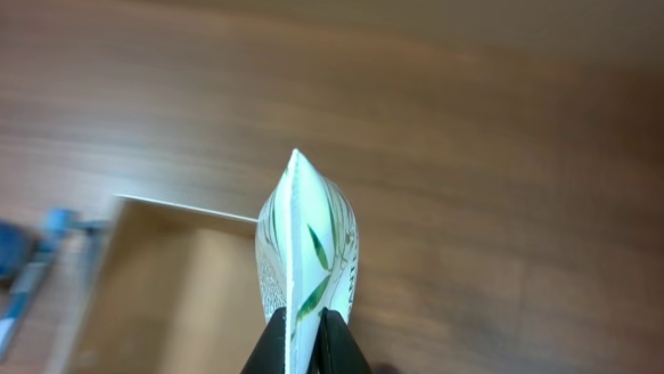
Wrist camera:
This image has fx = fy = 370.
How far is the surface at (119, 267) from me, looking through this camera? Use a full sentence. The camera depth at the surface at (119, 267) is 36.7 centimeters.
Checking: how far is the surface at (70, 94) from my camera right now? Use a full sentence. The surface at (70, 94) has a depth from the camera of 51.3 centimeters.
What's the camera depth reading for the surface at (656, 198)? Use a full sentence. The range from the camera to the surface at (656, 198) is 46.7 centimeters.
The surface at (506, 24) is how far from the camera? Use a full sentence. Looking through the camera, the surface at (506, 24) is about 48.2 centimeters away.
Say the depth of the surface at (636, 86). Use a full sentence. The distance from the camera to the surface at (636, 86) is 51.8 centimeters.
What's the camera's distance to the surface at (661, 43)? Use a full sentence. The surface at (661, 43) appears at a camera distance of 47.0 centimeters.
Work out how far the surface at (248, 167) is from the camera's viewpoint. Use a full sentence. The depth of the surface at (248, 167) is 47.7 centimeters.
